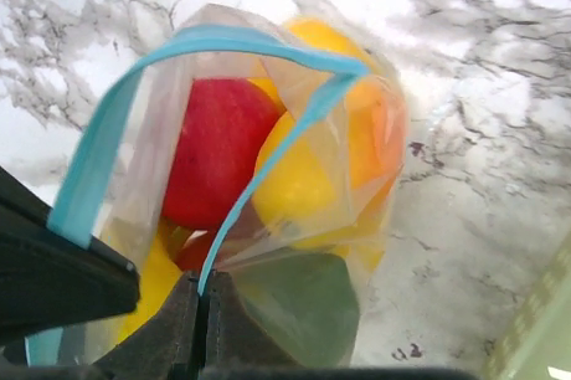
Query: Which way, rightward or leftward in the camera's view, must the light blue zipper at 73,215 be slid to knock into the apple at 231,116?
Result: rightward
Query: If the apple at 231,116 and the light blue zipper at 73,215 were slid sideways until both sat on one line of sight from the camera, which would block the view of the other, the apple at 231,116 or the light blue zipper at 73,215?
Result: the light blue zipper
Query: To crop the apple at 231,116 out of the photo while keeping the light blue zipper at 73,215, which edge should you trim from: bottom or top?
Result: top
Query: Scanning the image like a line of Arabic text, which would you come to first, the light blue zipper at 73,215 or the apple at 231,116?
Result: the apple
